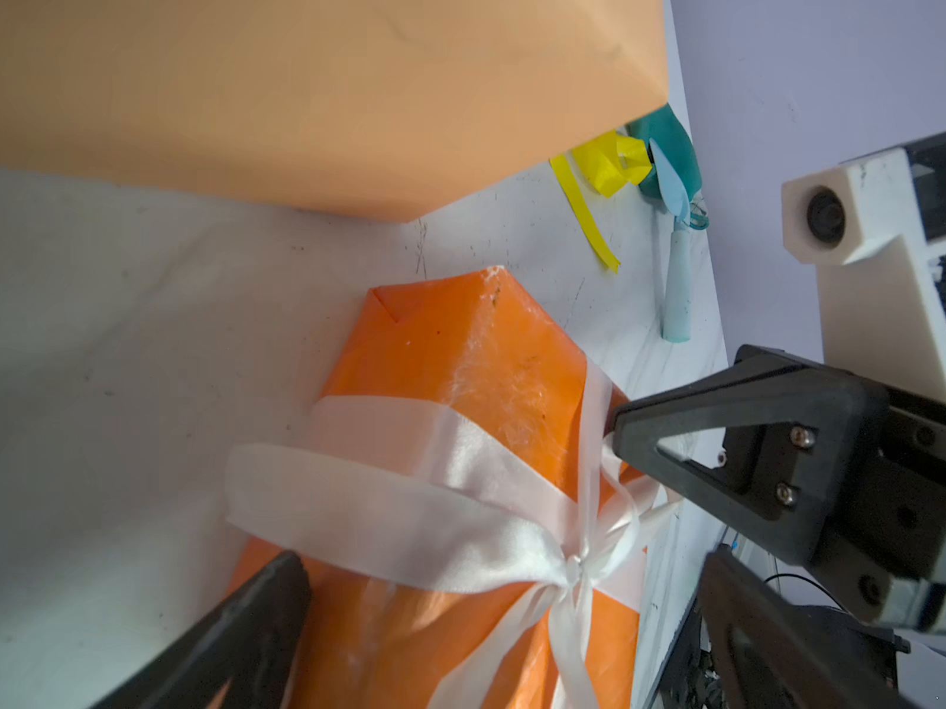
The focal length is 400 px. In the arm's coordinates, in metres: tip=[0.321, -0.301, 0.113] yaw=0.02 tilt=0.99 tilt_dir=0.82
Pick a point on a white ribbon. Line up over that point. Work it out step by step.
White ribbon: pixel (414, 510)
Going straight down, the gripper lands at: (493, 568)
Error right in the picture ≈ -0.020 m
Error up in the picture ≈ 0.014 m
Picture right, in the arm's axes = (cos(yaw), sin(yaw)) = (cos(0.02), sin(0.02)) = (1.000, 0.020)
Picture up, in the arm's axes = (-sin(yaw), cos(yaw)) = (-0.020, 1.000)
Move = error right × picture right + error up × picture up = -0.020 × (1.000, 0.020) + 0.014 × (-0.020, 1.000) = (-0.020, 0.014) m
Target = tip + move = (0.321, -0.301) + (-0.020, 0.014) = (0.301, -0.287) m
Distance to move = √((-0.020)² + 0.014²) = 0.024 m
Lined up to begin with (within 0.02 m)? 0.024 ≥ 0.02, so no
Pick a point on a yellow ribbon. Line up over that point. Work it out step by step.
Yellow ribbon: pixel (599, 156)
Going straight down, the gripper lands at: (493, 568)
Error right in the picture ≈ 0.167 m
Error up in the picture ≈ 0.217 m
Picture right, in the arm's axes = (cos(yaw), sin(yaw)) = (cos(0.02), sin(0.02)) = (1.000, 0.020)
Picture up, in the arm's axes = (-sin(yaw), cos(yaw)) = (-0.020, 1.000)
Move = error right × picture right + error up × picture up = 0.167 × (1.000, 0.020) + 0.217 × (-0.020, 1.000) = (0.163, 0.220) m
Target = tip + move = (0.321, -0.301) + (0.163, 0.220) = (0.484, -0.081) m
Distance to move = √(0.163² + 0.220²) = 0.274 m
Lined up to begin with (within 0.02 m)? 0.274 ≥ 0.02, so no
